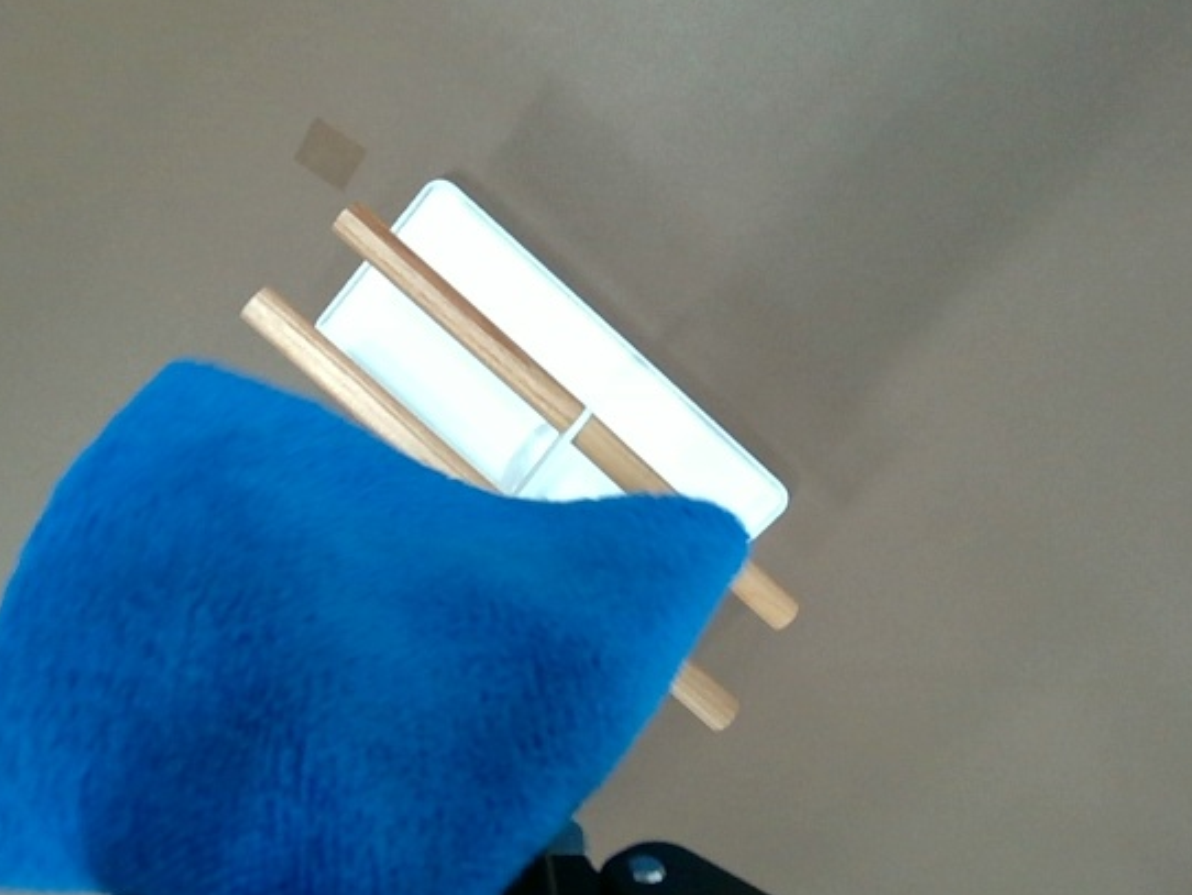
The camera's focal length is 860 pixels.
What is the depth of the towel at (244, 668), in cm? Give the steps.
True size: about 7.6 cm
Edge pixels: (0, 601), (613, 771)
Size in the image = sqrt((613 - 0)^2 + (771 - 601)^2) = 636 px
Depth = focal length * true size / size in the image = 860 * 7.6 / 636 = 10.3 cm
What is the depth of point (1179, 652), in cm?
43.8
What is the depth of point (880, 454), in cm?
43.0
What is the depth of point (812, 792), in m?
0.478
